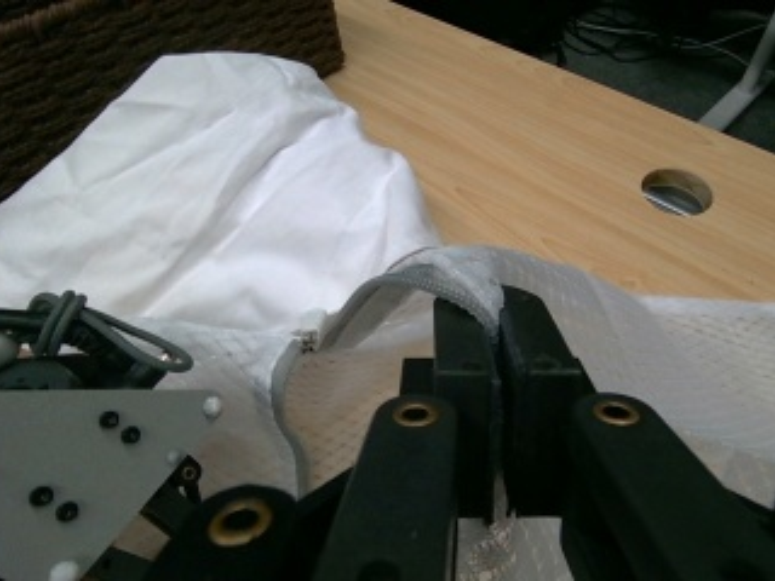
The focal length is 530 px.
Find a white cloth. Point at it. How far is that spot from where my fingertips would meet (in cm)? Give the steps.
Where the fingertips would meet: pixel (481, 320), depth ≈ 11.2 cm
White cloth: pixel (221, 206), depth ≈ 29.4 cm
Ahead = object depth - fingertip depth = 29.4 - 11.2 = 18.2 cm
Right of the fingertips ≈ -13.1 cm
Down from the fingertips ≈ -5.3 cm
Total distance = sqrt(ahead^2 + right^2 + down^2) = sqrt(18.2^2 + (-13.1)^2 + (-5.3)^2) = 23.0 cm
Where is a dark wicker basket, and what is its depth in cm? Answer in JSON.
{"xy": [32, 59], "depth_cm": 31.0}
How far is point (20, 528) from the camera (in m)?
0.117
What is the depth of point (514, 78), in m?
0.469
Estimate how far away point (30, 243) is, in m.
0.287
